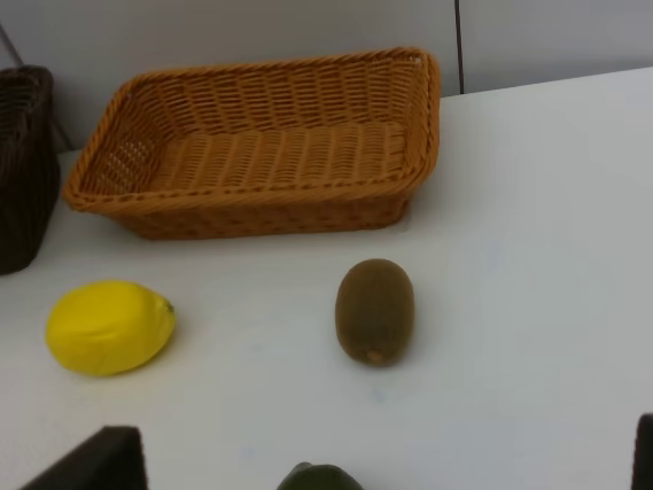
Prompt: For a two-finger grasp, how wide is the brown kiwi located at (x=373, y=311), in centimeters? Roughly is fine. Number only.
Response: 5

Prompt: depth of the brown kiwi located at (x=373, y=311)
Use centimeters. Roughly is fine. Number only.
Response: 44

